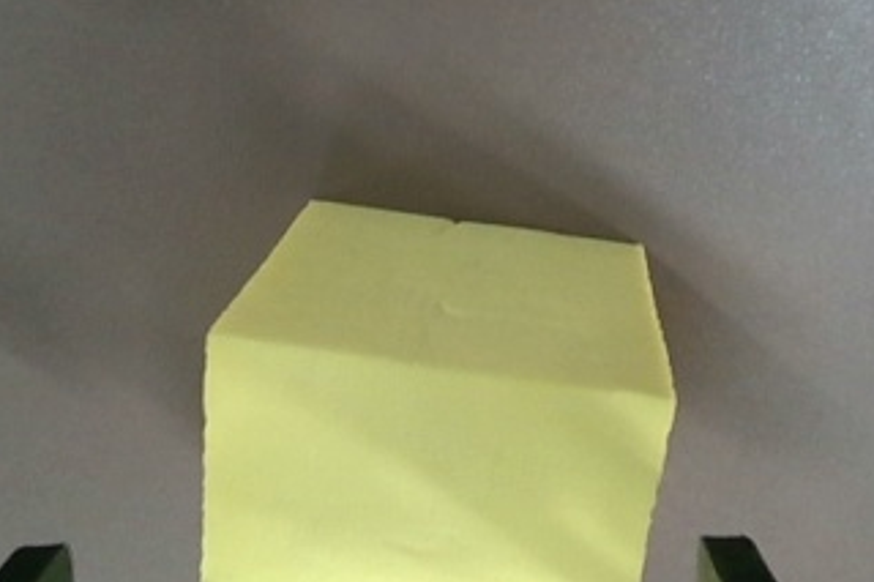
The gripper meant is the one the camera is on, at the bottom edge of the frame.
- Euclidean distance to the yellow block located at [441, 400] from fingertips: 0.042 m.
